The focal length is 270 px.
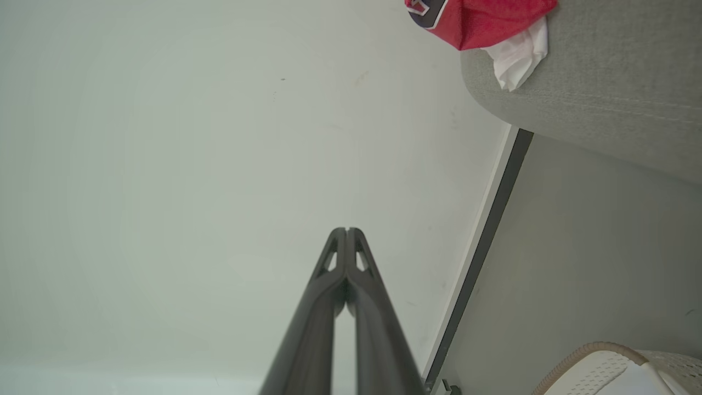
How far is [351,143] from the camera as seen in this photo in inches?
24.47

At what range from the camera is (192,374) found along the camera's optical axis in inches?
38.01

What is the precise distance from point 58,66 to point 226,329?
788 mm

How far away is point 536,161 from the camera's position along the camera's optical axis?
63.1 centimetres

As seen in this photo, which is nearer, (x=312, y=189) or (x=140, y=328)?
(x=312, y=189)

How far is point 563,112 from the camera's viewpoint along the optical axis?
8.41 inches

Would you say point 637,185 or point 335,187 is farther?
point 335,187

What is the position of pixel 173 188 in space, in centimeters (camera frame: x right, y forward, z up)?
(-42.6, 64.4, 7.3)

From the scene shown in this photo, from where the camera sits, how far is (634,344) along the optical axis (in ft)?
1.29

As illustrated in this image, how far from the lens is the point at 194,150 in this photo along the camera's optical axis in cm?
60.8

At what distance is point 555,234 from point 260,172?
0.68 meters

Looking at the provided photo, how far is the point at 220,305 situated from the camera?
822 mm

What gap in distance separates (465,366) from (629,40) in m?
0.95

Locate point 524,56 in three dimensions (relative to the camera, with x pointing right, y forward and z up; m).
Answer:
(0.140, 0.206, 0.130)

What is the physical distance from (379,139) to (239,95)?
319 millimetres

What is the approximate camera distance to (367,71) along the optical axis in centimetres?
55.5

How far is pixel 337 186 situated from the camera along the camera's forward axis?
2.192 feet

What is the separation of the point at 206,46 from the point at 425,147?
508 mm

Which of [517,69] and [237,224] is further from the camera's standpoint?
[237,224]

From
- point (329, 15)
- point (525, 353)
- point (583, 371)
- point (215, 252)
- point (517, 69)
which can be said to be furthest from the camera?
point (215, 252)

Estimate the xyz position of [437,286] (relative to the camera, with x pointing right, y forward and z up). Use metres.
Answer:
(0.281, 0.837, -0.213)

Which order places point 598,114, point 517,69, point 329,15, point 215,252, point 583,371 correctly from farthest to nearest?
1. point 215,252
2. point 329,15
3. point 583,371
4. point 517,69
5. point 598,114

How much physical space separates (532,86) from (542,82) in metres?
0.01
